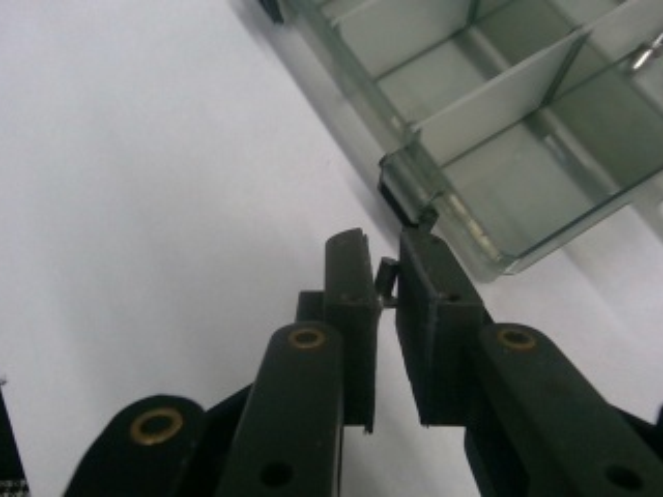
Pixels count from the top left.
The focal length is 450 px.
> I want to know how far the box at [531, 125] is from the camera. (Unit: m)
Roughly 0.173 m from the viewpoint.
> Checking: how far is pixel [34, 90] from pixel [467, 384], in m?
The distance is about 0.235 m.
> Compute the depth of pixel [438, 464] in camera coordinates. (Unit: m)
The depth is 0.147 m.
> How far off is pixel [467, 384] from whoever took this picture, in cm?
I'd estimate 7.6 cm.
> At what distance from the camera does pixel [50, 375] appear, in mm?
Estimated at 174 mm.
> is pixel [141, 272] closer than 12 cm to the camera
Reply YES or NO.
NO.
